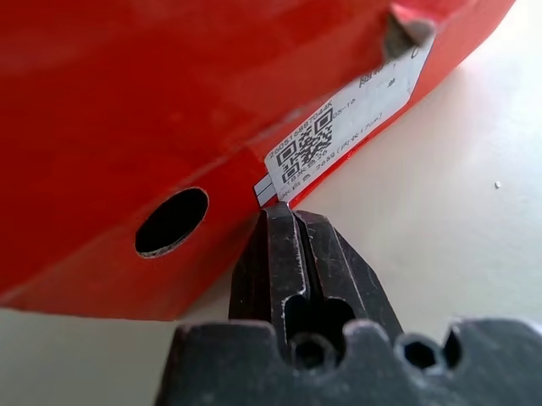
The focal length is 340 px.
depth to point column 306, row 187: 11 cm
distance from point column 28, row 197 to point column 190, row 282: 5 cm
point column 190, row 282 camera range: 10 cm
lens-to-point column 28, row 197 distance: 6 cm
point column 220, row 85 depth value: 7 cm
